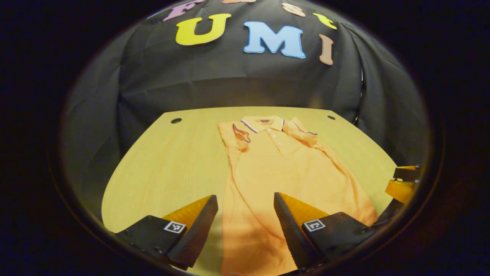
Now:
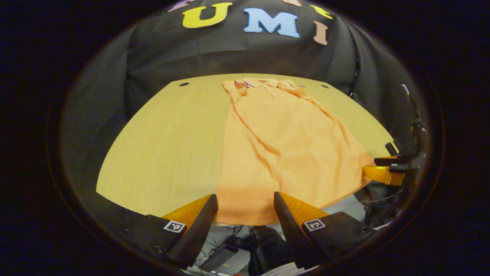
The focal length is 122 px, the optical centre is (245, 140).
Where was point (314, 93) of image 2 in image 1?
[320, 129]
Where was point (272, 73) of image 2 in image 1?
[275, 105]
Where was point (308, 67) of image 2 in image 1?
[313, 94]
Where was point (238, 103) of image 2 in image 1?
[237, 168]
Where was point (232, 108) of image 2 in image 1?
[230, 176]
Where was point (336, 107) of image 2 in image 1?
[347, 150]
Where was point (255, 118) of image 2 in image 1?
[258, 191]
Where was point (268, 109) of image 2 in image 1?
[274, 174]
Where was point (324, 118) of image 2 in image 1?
[336, 176]
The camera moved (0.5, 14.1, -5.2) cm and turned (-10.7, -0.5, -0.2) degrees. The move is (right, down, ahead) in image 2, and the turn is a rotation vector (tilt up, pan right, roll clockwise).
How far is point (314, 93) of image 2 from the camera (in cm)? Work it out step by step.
Match in image 1: (320, 129)
Lens distortion: too large to triangulate
Depth ≈ 49.0 cm
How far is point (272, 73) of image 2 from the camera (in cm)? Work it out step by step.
Match in image 1: (275, 105)
Lens distortion: too large to triangulate
Depth ≈ 69.9 cm
